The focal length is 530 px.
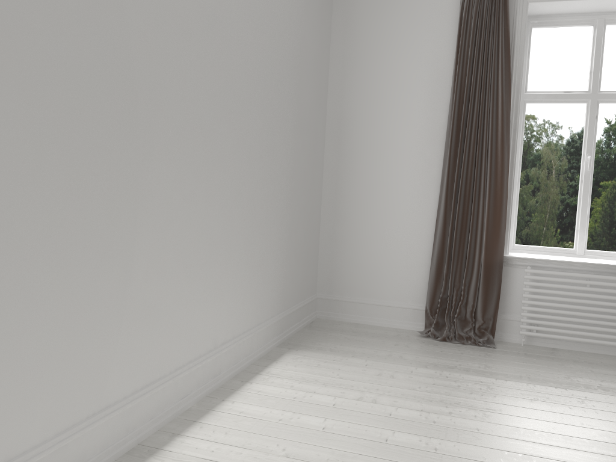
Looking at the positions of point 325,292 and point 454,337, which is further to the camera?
point 325,292

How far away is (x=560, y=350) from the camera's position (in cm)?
401

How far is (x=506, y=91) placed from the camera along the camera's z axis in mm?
4008

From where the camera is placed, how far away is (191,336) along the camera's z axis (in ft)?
8.49

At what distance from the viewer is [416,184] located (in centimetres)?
434

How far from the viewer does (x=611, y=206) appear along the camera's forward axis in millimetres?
4244

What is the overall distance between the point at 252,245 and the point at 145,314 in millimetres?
1096

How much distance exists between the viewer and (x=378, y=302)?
14.7ft

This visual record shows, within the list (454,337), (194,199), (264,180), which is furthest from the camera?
(454,337)

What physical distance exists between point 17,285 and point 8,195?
266 millimetres

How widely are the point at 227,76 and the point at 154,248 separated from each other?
1.04m

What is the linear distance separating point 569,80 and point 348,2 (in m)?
1.91

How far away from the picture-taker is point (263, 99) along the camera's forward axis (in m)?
3.22

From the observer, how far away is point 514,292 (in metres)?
4.15

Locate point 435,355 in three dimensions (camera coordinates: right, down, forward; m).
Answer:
(0.88, 0.86, 3.70)

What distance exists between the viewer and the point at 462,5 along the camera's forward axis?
4.09 m

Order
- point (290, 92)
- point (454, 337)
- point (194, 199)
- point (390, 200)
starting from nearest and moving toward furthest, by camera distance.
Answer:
1. point (194, 199)
2. point (290, 92)
3. point (454, 337)
4. point (390, 200)

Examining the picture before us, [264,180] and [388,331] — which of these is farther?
[388,331]

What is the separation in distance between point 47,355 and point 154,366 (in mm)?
645

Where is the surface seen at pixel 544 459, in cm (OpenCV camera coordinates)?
(99, 96, 224)

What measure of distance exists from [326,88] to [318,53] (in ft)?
1.18

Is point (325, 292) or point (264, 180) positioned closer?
point (264, 180)

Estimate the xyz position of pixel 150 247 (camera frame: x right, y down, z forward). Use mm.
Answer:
(-652, 68, 2202)
